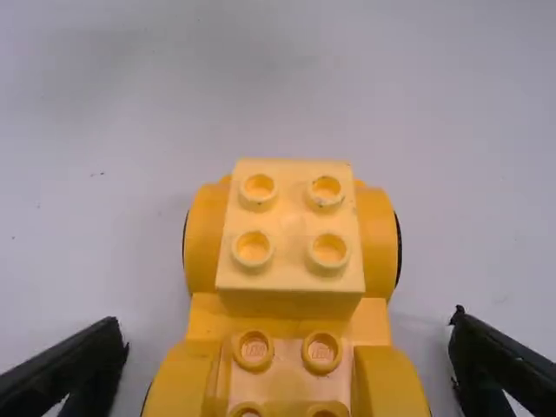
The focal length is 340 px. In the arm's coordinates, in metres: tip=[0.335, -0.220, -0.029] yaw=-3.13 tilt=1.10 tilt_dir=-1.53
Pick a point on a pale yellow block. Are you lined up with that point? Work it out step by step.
Pale yellow block: at (291, 252)
Where the gripper would land if it went straight down: (287, 334)
Gap right in the picture ≈ 0.002 m
Gap up in the picture ≈ 0.010 m
Picture right, in the arm's axes = (cos(yaw), sin(yaw)) = (cos(-3.13), sin(-3.13)) = (-1.000, -0.012)
Picture up, in the arm's axes = (-sin(yaw), cos(yaw)) = (0.012, -1.000)
Move = gap right × picture right + gap up × picture up = 0.002 × (-1.000, -0.012) + 0.010 × (0.012, -1.000) = (-0.002, -0.010) m
Goal = tip + move = (0.335, -0.220) + (-0.002, -0.010) = (0.333, -0.230) m
Distance to move = √((-0.002)² + (-0.010)²) = 0.010 m
Lined up (within 0.02 m)? 0.010 < 0.02, so yes
